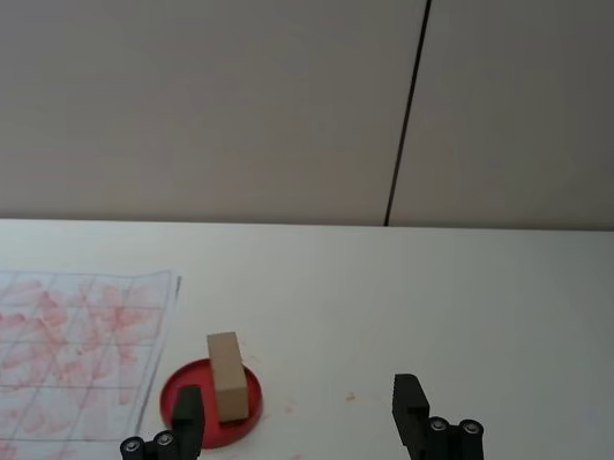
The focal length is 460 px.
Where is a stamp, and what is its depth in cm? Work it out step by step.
Location: (226, 370)
Edge pixels: (222, 333), (236, 420)
Size in the image = √((236 − 222)² + (420 − 333)²) = 88 px
Physical size ≈ 5.1 cm
Distance = focal length × physical size / size in the image = 460 × 5.1 / 88 = 26.7 cm
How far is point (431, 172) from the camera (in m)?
0.421
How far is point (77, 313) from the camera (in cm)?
34.6
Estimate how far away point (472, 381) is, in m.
0.311
